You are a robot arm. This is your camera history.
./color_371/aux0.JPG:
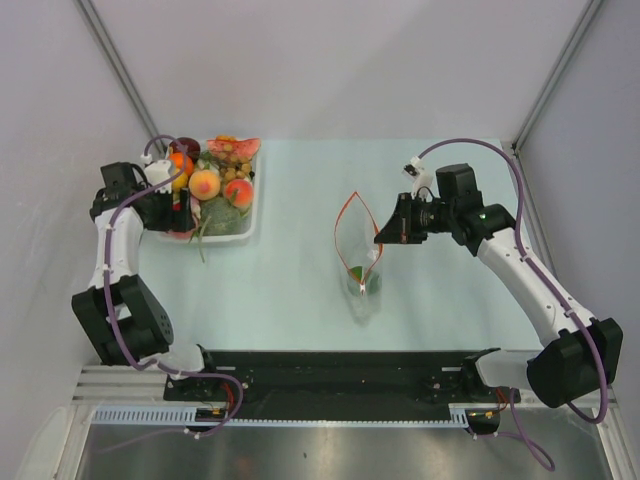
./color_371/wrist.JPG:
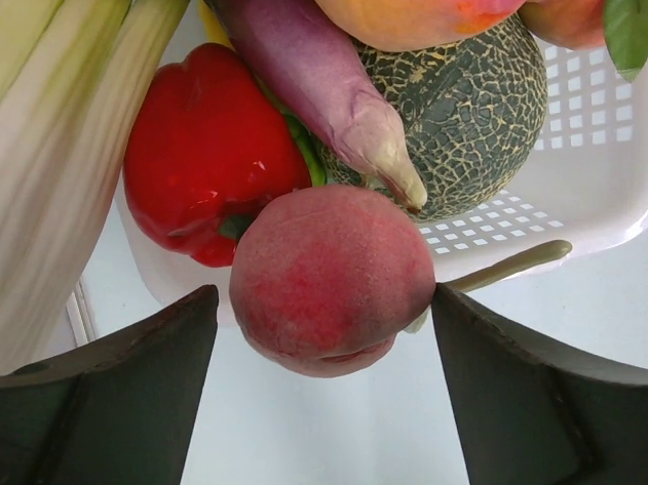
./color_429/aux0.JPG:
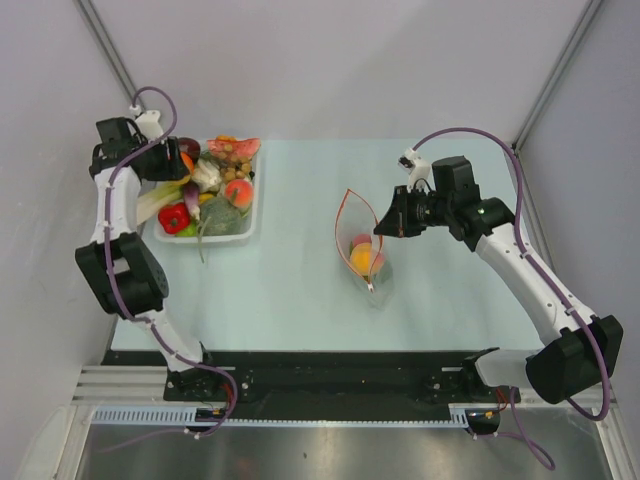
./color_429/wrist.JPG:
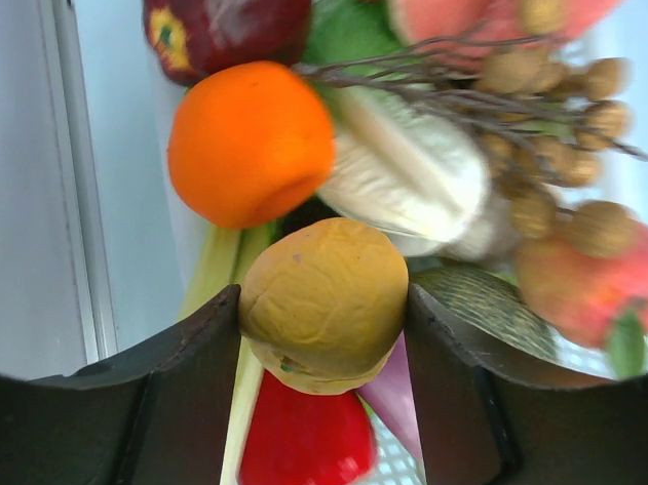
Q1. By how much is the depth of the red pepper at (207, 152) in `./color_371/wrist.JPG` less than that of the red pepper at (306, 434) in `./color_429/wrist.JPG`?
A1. 3.9 cm

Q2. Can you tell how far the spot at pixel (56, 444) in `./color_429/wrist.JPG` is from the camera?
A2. 5.0 cm

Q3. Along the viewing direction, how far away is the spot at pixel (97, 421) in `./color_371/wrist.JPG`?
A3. 7.2 cm

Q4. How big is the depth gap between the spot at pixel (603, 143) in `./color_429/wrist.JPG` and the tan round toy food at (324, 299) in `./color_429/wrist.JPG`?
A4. 8.4 cm

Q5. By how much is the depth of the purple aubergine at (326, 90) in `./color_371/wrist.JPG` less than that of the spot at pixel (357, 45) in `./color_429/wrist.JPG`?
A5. 6.2 cm

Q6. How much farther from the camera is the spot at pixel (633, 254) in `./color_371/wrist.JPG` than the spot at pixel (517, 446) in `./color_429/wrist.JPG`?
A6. 24.8 cm

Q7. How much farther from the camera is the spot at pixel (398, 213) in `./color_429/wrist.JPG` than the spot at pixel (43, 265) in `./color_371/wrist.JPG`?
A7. 6.8 cm

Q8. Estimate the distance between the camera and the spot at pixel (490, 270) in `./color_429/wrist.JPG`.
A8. 25.3 cm

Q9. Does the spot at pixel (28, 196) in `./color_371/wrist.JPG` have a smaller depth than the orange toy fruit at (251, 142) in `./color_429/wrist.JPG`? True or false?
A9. True

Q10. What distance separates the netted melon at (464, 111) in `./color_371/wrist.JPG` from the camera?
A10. 15.9 cm

